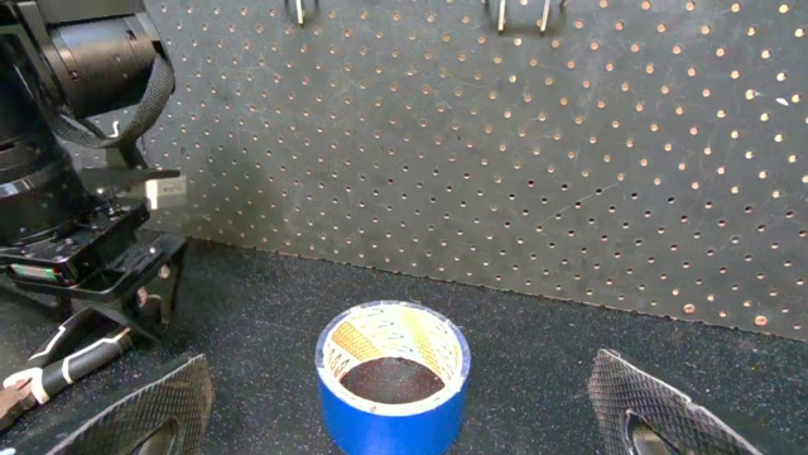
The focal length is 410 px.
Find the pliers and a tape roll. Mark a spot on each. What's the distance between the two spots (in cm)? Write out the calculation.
Pliers: pixel (57, 365), depth ≈ 27.8 cm
Tape roll: pixel (388, 329), depth ≈ 27.7 cm
Gap in the image plane ≈ 22.6 cm
Depth gap = 27.8 − 27.7 = 0.1 cm
Straight-line distance = √(gap in the image plane² + depth gap²) = √(22.6² + 0.1²) = 22.6 cm
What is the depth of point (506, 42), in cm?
29.5
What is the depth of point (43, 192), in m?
0.23
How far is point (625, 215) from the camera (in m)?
0.32
